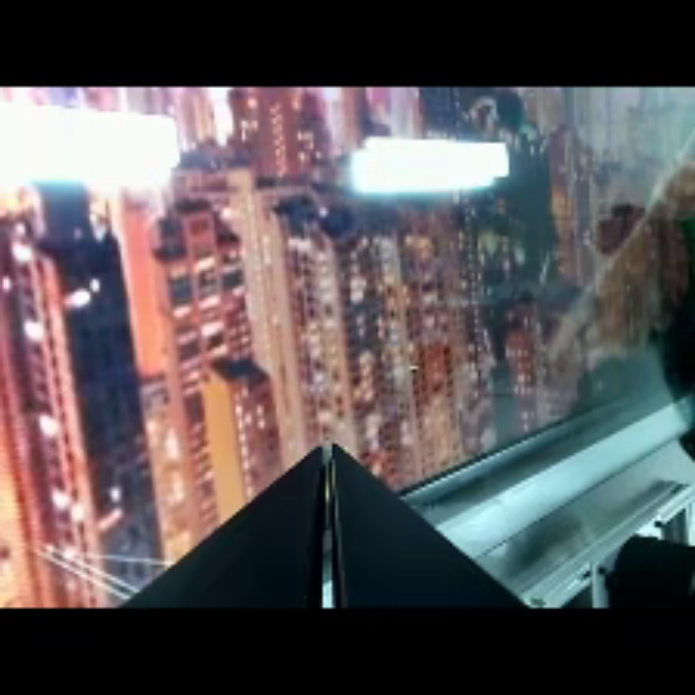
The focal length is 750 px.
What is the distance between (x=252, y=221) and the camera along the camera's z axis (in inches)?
16.68

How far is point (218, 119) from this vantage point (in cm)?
40.3

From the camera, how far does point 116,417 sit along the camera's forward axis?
37.6cm

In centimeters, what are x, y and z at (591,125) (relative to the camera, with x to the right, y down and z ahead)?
(24.5, -21.4, 68.2)

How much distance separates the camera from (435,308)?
21.50 inches

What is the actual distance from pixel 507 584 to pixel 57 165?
1.582ft

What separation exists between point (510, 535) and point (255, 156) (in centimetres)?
37.5

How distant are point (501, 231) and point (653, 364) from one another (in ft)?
1.072

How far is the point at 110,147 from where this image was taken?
0.362 meters

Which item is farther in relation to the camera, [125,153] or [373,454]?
[373,454]

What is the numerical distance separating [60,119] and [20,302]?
0.087 m

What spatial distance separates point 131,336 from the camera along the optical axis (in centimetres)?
37.8

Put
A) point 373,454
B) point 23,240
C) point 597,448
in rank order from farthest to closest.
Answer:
point 597,448 → point 373,454 → point 23,240

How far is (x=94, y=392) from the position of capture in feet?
1.206

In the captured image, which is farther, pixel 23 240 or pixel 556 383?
pixel 556 383

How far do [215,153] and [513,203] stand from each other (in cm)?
29.3

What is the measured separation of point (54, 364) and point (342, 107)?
0.241 meters

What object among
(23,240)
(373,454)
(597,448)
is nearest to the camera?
(23,240)

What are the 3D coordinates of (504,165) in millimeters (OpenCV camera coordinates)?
(143, -154, 591)

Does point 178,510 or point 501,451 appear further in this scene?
point 501,451

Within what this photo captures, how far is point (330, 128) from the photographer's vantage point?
0.460m

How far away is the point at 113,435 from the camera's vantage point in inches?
14.79

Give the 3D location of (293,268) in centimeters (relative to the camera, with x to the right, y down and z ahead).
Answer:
(-1.8, -5.5, 44.7)
